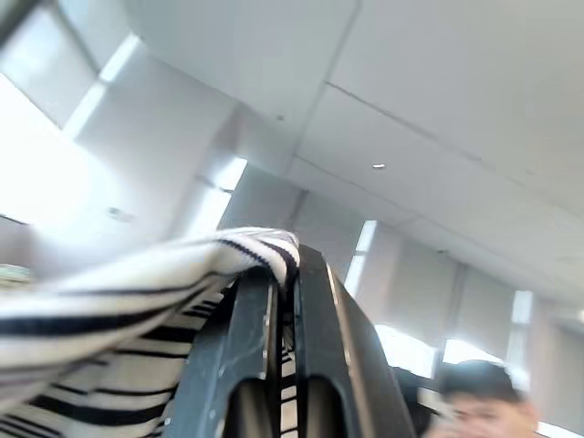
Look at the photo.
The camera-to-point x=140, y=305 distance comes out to 7.6 cm.
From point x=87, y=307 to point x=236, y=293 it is 4.4 cm.
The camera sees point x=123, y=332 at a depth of 7.7 cm.
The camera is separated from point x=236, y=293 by 6.7 cm.
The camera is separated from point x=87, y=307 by 7.6 cm.
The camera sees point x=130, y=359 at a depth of 7.9 cm.
